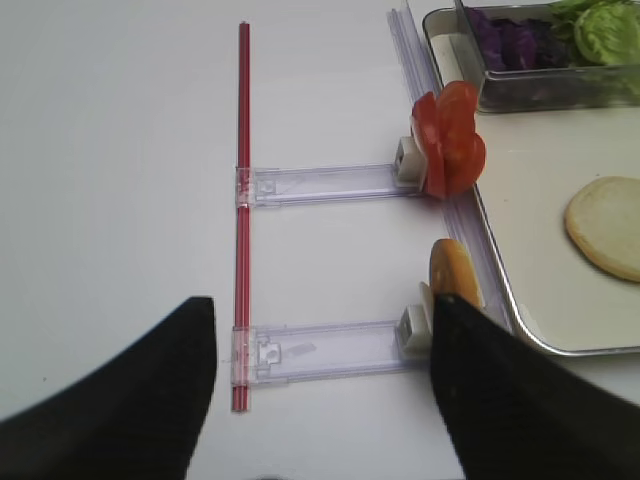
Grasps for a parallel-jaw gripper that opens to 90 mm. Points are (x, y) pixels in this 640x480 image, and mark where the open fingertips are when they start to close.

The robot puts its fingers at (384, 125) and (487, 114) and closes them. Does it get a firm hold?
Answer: Yes

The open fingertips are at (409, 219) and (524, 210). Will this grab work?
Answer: No

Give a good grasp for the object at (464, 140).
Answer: [[396, 130], [490, 177]]

